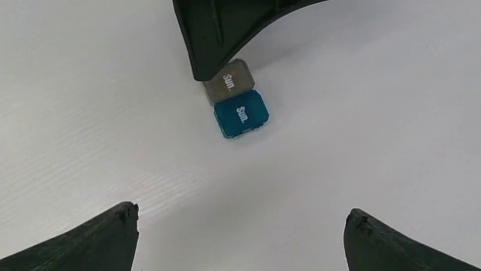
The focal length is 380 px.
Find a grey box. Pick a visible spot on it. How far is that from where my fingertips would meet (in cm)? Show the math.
Where the fingertips would meet: at (238, 215), depth ≈ 14.9 cm
Grey box: at (235, 80), depth ≈ 30.7 cm
Forward = object depth − fingertip depth = 30.7 − 14.9 = 15.8 cm
Right of the fingertips ≈ -0.6 cm
Down from the fingertips ≈ -8.8 cm
Straight-line distance = √(forward² + right² + down²) = √(15.8² + (-0.6)² + (-8.8)²) = 18.1 cm
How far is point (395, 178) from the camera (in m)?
0.345
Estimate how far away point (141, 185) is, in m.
0.308
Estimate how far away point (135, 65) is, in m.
0.318
